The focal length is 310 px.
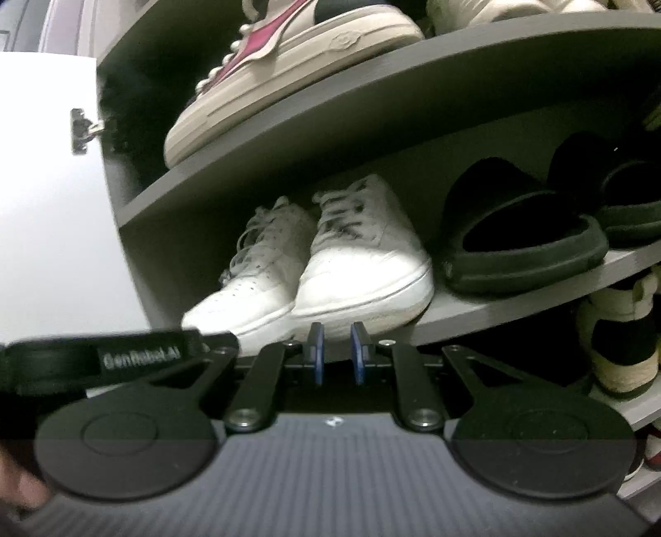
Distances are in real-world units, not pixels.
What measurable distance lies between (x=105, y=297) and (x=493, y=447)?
30.6 centimetres

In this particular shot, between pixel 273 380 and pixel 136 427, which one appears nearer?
pixel 136 427

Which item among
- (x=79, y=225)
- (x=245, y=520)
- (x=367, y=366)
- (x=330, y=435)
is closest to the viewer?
(x=245, y=520)

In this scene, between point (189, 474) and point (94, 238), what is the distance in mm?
284

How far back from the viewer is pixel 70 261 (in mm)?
200

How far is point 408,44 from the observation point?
0.155 metres

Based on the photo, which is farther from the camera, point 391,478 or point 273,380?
point 273,380

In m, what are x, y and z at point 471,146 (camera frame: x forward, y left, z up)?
(0.390, -0.194, 0.172)

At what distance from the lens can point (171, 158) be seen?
0.748 feet

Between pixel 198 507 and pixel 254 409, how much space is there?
28 millimetres

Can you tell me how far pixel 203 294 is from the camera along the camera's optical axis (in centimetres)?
36.4

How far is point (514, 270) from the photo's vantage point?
0.164 m

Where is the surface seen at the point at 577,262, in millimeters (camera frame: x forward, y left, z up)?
(143, -144, 2)

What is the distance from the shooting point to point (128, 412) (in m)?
0.051

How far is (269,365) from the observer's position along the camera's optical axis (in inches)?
3.17

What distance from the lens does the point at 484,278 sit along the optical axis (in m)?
0.178

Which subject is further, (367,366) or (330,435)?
(367,366)

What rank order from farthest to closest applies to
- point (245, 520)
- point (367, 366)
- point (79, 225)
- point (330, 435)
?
point (79, 225) → point (367, 366) → point (330, 435) → point (245, 520)

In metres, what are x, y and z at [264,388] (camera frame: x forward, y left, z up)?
(0.069, 0.017, -0.029)

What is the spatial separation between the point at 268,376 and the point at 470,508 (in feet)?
0.187

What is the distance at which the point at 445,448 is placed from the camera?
0.049 m

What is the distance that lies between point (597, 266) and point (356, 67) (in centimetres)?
19.8
